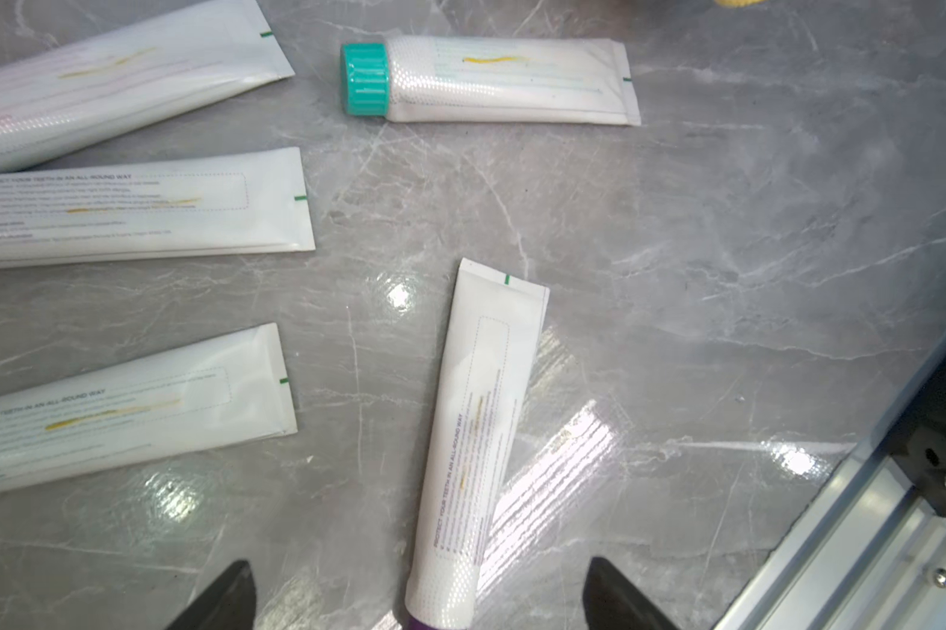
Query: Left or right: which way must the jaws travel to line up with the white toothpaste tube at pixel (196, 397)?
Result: left
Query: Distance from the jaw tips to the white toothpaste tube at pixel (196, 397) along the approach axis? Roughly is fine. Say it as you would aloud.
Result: eight centimetres
